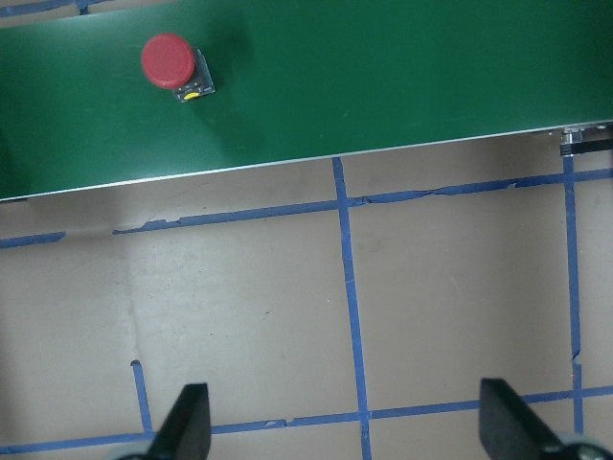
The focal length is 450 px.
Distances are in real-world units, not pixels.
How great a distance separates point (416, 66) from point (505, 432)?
1.080 ft

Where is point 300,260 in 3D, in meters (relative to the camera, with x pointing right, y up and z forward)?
(-0.009, -0.033, 0.482)

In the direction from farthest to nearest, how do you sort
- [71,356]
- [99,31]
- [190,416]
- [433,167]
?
[71,356] > [433,167] > [99,31] > [190,416]

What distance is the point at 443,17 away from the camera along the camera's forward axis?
381mm

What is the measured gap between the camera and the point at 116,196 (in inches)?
18.77

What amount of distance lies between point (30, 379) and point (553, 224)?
23.74 inches

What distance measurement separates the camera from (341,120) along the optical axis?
39.1cm

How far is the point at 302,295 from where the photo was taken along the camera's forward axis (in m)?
0.487

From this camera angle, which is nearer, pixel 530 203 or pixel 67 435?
pixel 530 203

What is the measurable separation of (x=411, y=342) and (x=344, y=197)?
176 mm

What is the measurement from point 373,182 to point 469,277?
0.147 meters

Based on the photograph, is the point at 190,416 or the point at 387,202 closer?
the point at 190,416

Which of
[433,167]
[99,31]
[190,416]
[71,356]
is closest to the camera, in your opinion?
[190,416]

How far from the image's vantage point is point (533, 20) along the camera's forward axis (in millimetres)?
379

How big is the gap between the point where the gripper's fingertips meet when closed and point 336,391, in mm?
362

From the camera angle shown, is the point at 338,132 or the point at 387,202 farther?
the point at 387,202

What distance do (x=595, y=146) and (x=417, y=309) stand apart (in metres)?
0.234

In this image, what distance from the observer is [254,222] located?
478mm

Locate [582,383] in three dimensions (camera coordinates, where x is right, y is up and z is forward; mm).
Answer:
(305, -171, 493)

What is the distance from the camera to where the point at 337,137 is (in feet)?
1.287

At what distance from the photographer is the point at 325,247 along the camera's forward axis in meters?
0.479

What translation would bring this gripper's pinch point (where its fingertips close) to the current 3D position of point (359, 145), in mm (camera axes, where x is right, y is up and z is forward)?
(33, 132, 232)

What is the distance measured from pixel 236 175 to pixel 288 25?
0.159 meters

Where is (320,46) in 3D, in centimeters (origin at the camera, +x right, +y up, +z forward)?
(1.0, 16.0, 38.7)

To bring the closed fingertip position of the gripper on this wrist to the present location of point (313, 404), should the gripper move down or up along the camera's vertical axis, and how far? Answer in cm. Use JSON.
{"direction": "down", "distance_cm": 13.9}

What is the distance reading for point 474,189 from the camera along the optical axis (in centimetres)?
46.8

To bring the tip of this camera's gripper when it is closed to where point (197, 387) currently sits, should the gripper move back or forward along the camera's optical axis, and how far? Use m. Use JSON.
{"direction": "back", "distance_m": 0.019}
